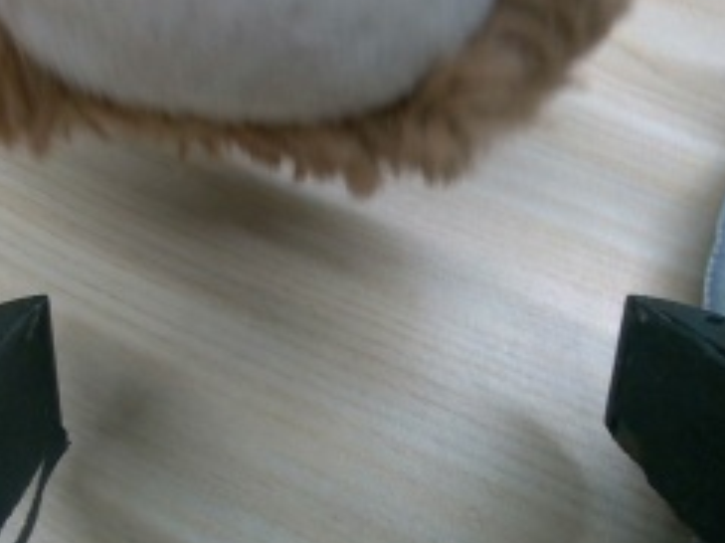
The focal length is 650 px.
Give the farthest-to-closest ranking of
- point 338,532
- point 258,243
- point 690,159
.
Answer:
1. point 690,159
2. point 258,243
3. point 338,532

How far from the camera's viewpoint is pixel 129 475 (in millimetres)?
101

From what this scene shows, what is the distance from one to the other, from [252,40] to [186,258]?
0.052 m

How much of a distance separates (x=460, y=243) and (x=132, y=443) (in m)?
0.071

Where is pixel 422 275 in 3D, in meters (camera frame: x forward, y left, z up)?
(0.125, -0.011, -0.001)

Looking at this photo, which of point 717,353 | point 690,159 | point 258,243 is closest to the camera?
point 717,353

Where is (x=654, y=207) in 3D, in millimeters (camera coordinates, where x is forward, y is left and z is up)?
(139, -58, 13)

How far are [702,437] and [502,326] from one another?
4.7 cm

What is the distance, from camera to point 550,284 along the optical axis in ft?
0.417

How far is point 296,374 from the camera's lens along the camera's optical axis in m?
0.112

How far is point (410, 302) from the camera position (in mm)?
122

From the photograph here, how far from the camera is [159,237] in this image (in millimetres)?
121

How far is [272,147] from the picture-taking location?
0.089m

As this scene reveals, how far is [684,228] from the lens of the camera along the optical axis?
137 mm

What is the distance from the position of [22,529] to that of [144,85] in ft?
0.231

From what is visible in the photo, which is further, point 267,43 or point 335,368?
point 335,368

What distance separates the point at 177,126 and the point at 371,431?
0.191 ft

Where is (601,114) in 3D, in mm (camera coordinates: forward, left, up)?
(149, -51, 34)

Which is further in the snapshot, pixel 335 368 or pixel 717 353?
pixel 335 368

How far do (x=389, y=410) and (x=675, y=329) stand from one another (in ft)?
0.155

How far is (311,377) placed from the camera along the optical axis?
0.113 meters

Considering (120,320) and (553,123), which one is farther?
(553,123)

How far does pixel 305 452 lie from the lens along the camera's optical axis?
10.6cm
